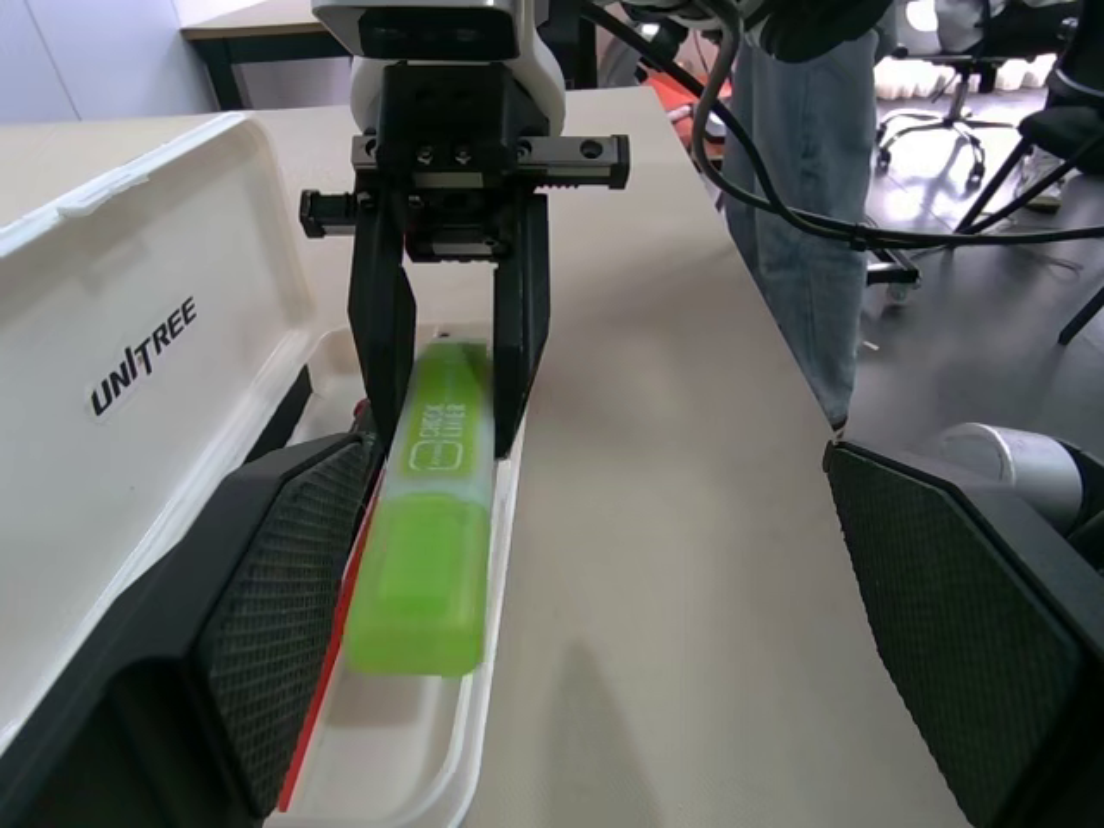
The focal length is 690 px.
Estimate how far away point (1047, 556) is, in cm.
6.5
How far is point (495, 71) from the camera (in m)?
0.18
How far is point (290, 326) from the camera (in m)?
0.27
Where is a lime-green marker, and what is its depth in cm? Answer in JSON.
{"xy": [420, 595], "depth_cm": 13.3}
